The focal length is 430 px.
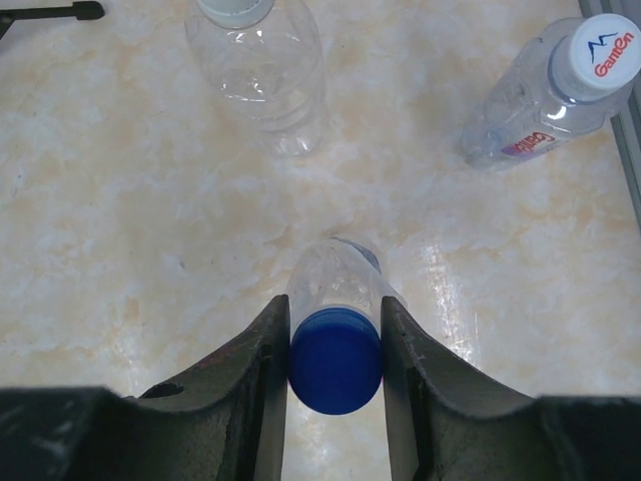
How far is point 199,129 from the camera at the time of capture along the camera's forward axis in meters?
0.372

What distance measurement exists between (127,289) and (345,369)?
0.989 ft

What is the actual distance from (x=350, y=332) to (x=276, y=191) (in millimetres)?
253

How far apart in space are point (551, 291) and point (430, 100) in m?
0.188

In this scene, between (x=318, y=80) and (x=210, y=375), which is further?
(x=318, y=80)

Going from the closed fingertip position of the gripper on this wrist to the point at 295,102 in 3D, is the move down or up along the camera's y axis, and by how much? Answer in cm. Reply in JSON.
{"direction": "up", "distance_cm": 9.7}

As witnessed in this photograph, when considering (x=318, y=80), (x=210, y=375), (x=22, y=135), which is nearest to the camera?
(x=210, y=375)

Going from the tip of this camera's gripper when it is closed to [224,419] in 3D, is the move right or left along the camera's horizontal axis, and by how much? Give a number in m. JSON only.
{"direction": "left", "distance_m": 0.020}

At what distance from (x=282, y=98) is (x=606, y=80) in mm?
148

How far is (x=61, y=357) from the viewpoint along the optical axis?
1.240ft

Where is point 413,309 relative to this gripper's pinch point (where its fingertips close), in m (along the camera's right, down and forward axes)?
(0.071, 0.035, 0.206)

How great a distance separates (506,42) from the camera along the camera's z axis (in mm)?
353

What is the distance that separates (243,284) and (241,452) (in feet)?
0.978

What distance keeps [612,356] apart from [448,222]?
177mm

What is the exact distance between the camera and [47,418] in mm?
34

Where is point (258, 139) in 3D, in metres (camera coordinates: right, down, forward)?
(-0.051, -0.084, 0.368)

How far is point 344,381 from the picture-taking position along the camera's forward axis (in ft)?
0.410

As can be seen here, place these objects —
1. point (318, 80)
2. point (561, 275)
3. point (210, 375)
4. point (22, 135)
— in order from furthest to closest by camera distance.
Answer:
point (22, 135), point (561, 275), point (318, 80), point (210, 375)

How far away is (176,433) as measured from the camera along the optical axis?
0.047 m

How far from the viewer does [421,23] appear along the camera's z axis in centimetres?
35.9

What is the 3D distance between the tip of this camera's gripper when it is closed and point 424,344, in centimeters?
5.3

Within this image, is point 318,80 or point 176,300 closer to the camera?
point 318,80

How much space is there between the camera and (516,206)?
1.147 ft

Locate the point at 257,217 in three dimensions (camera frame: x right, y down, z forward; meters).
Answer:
(-0.052, -0.019, 0.367)

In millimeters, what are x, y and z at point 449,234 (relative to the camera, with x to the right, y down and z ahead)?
(107, -5, 354)

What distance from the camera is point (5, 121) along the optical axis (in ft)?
1.264

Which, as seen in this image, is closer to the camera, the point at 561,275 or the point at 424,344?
the point at 424,344
